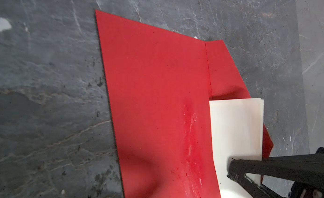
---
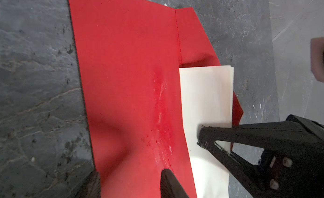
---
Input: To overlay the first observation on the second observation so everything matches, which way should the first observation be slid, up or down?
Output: up
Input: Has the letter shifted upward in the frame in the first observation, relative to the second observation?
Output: no
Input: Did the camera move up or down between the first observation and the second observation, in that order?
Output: down
